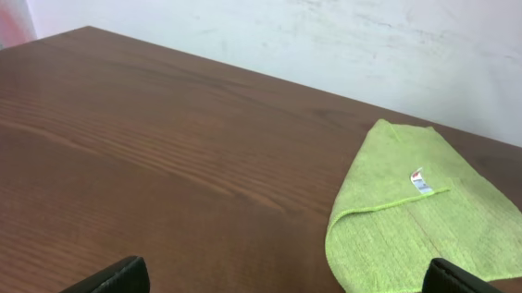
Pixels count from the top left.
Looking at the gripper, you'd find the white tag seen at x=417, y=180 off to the right in this shot.
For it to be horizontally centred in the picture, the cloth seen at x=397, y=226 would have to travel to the left.
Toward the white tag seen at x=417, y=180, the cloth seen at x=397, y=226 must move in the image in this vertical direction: up.
